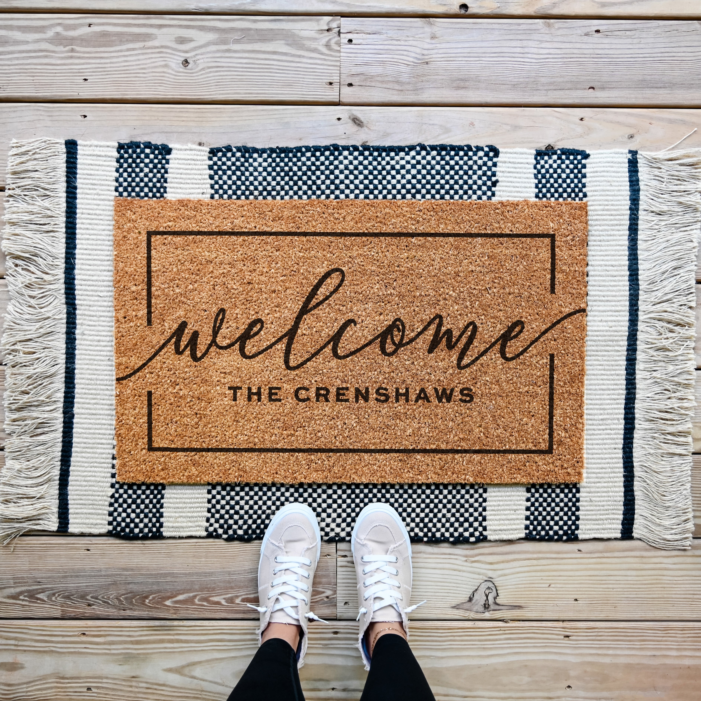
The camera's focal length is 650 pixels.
Tell me how far into the scene pixel (554, 366) sits, measured from the camera. (in inches) A rough figure will do. -> approximately 41 in
Tell me how far into the scene pixel (288, 428) sits, measured from the camera. (in inches) A rough figure will do. -> approximately 41 in
Tell me how far into the scene the coir doormat at (349, 339) sits, measured from the camera. (in inches) A rough figure will do. -> approximately 41 in
Tell me how far into the scene the white canvas sneaker at (289, 570) sits, measured from the camera. (in inches) A rough figure will do. -> approximately 41 in
Tell me how far into the scene pixel (37, 32) sits, measured from the camera. (in inches) A rough figure will do. -> approximately 42 in
Tell me how far into the scene pixel (290, 330) sits, measured from the camera. (in inches) A rough figure will do. -> approximately 41 in
Distance of the coir doormat at (349, 339) relative to the white canvas sneaker at (289, 570)? (in inches) A rough figure will do. -> approximately 15 in
